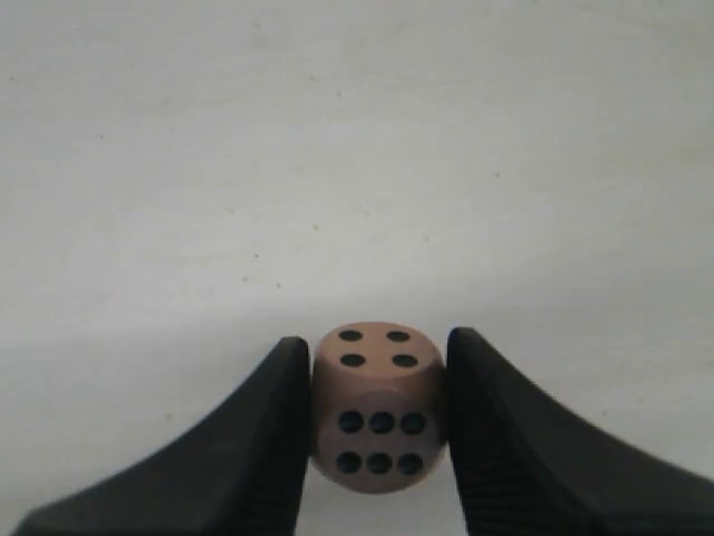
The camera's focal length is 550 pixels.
Operator: Which is closer: the spot at pixel (350, 451), the spot at pixel (706, 116)?
Robot: spot at pixel (350, 451)
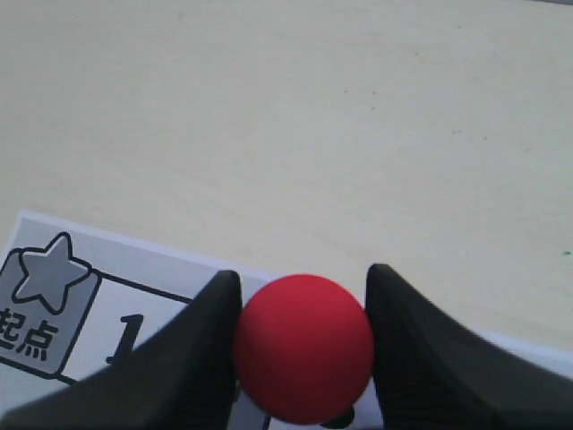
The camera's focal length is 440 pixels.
Operator: Which is closer: the spot at pixel (273, 302), the spot at pixel (184, 84)?
Robot: spot at pixel (273, 302)
